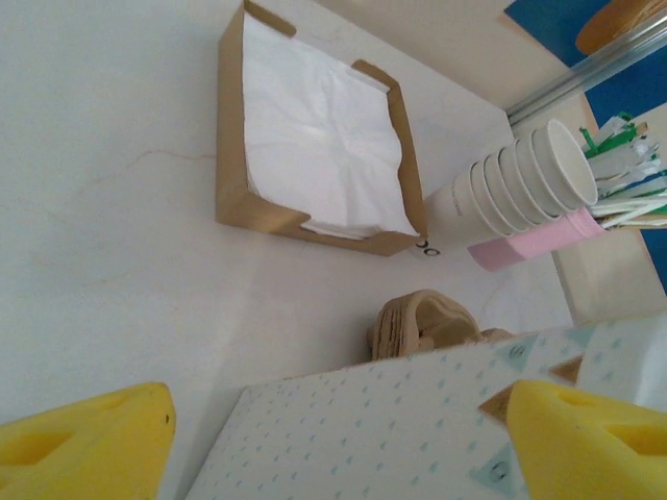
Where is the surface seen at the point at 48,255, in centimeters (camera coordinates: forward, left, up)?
(25.7, 18.1, -0.4)

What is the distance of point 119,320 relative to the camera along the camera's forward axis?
0.270 metres

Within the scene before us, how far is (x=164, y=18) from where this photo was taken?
0.378m

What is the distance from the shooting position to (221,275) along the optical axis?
32.7 cm

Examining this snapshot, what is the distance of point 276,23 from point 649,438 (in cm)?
42.9

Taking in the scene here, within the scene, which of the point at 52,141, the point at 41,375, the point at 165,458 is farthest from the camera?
the point at 52,141

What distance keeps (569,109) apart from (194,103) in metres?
0.763

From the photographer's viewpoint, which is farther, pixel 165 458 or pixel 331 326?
pixel 331 326

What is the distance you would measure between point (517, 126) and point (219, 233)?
2.553 feet

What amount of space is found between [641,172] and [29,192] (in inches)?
21.29

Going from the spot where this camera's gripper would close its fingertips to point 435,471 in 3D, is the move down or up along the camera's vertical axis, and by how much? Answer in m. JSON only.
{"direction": "down", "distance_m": 0.042}

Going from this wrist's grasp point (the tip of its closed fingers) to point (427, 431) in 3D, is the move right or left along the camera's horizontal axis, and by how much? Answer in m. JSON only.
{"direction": "right", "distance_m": 0.034}

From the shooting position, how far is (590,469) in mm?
65

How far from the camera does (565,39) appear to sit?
710mm

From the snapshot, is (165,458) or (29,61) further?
(29,61)

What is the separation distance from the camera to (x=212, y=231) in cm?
33.5

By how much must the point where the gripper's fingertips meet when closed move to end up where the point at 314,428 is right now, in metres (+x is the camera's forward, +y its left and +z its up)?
(0.111, 0.011, -0.055)

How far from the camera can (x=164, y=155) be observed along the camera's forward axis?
0.331 metres

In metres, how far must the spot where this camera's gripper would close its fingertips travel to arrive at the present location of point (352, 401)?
0.113

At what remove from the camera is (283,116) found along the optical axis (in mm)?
370

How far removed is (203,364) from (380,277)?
213 millimetres

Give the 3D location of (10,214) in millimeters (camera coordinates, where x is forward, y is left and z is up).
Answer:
(252, 201, 22)

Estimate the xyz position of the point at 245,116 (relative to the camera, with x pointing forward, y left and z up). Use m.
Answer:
(0.339, 0.073, 0.111)

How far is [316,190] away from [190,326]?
0.514 ft

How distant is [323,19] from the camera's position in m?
0.543

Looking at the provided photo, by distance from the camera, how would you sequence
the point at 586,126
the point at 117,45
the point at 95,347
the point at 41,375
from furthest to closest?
1. the point at 586,126
2. the point at 117,45
3. the point at 95,347
4. the point at 41,375

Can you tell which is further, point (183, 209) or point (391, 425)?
point (183, 209)
